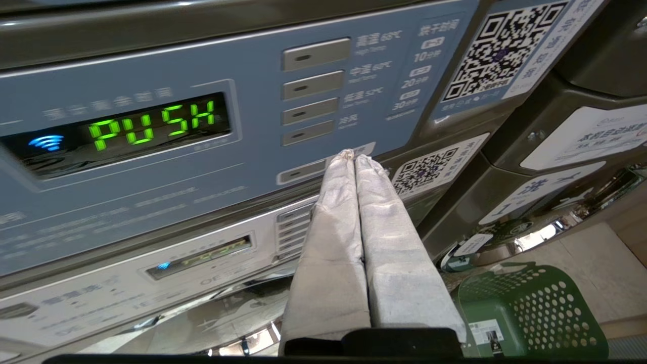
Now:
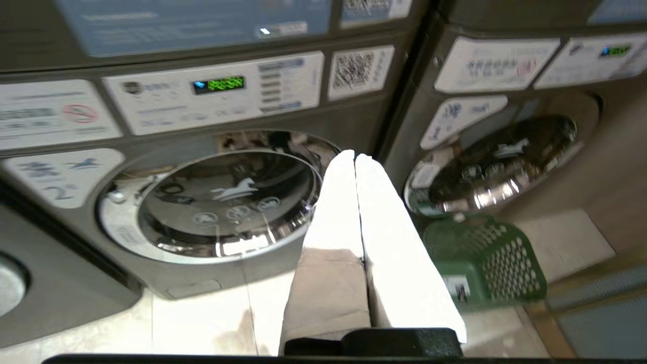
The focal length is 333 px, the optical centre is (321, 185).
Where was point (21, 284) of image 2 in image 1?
out of view
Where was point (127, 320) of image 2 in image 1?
out of view
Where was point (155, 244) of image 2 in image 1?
out of view
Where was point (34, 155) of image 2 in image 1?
out of view
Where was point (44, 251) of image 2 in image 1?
out of view
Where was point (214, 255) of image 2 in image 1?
out of view
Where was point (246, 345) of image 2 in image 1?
out of view
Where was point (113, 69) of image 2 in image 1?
out of view
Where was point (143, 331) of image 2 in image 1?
out of view
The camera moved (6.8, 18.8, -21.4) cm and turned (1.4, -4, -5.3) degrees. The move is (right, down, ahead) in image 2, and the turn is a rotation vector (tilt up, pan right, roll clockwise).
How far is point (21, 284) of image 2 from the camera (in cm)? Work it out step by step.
In image 1: out of view, so can't triangulate
Depth by eye ~ 74.3 cm
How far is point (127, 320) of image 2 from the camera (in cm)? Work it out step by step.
In image 1: out of view, so can't triangulate
Depth by eye ~ 112.5 cm
